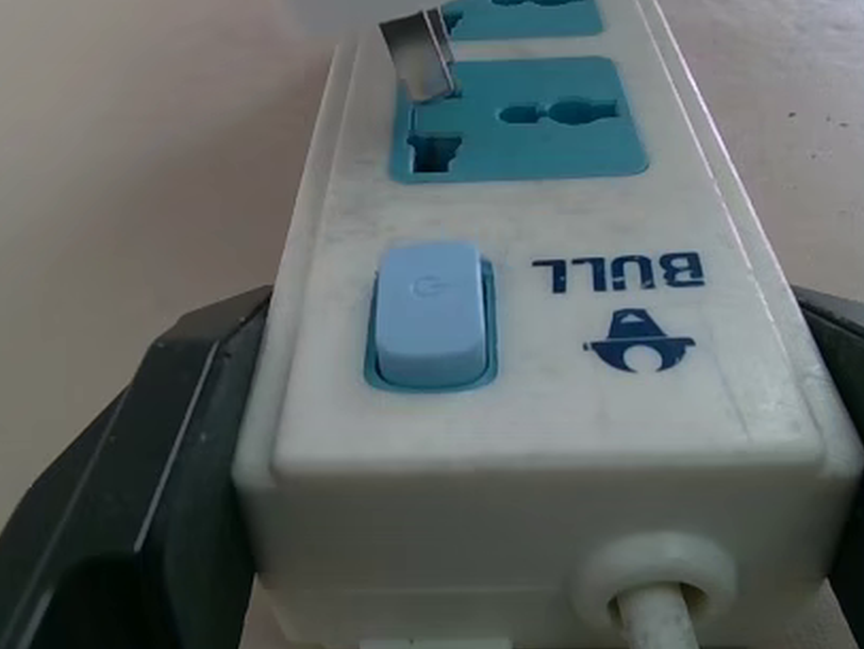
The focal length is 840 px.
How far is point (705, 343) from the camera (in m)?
0.08
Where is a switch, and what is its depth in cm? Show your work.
Location: (428, 292)
Opposite edges: (374, 319), (484, 312)
Size in pixels = sqrt((484 - 374)^2 + (319 - 312)^2) = 110 px
Physical size: about 1.1 cm
Distance from the camera = focal length * physical size / size in pixels = 840 * 1.1 / 110 = 8.4 cm
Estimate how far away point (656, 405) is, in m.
0.08
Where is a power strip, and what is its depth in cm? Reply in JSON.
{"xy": [650, 435], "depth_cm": 7.4}
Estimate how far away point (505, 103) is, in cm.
12.3
